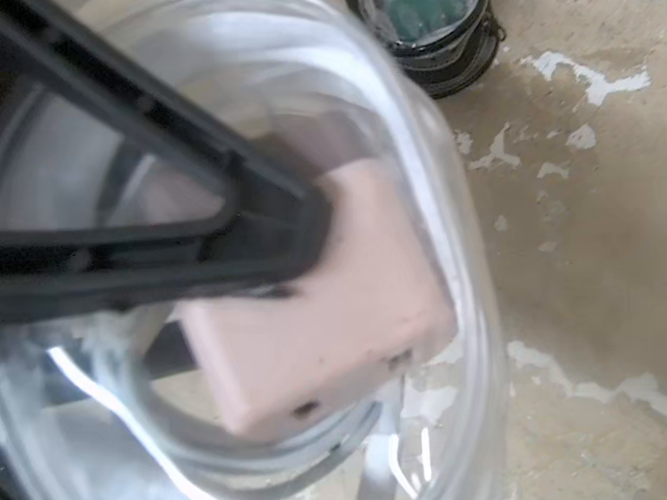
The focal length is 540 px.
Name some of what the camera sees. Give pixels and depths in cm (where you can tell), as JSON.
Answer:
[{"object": "black-rimmed case", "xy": [452, 71], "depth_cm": 28.7}, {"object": "white cable", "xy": [369, 461]}, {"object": "pink plug", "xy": [327, 332], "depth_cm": 9.2}]

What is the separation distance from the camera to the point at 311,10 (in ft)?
0.355

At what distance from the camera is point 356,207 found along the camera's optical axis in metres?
0.096

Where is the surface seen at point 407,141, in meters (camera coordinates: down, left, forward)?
(-0.018, -0.014, 0.100)

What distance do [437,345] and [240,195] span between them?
0.130ft

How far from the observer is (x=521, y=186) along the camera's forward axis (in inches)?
10.41

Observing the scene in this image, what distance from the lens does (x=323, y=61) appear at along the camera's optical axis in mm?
109

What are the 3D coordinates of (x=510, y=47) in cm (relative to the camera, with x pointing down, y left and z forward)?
(-10.7, -10.0, 29.8)

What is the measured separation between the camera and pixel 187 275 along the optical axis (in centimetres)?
9.0

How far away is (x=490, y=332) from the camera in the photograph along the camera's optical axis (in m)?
0.095

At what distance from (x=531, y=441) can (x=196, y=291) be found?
0.589 ft

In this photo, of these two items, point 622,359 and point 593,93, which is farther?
point 593,93

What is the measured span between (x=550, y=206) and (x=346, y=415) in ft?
0.620

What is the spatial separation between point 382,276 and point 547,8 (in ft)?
0.881

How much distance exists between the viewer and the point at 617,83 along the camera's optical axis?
261 mm

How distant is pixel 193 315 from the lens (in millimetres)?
96

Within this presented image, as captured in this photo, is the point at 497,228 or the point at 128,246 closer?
the point at 128,246
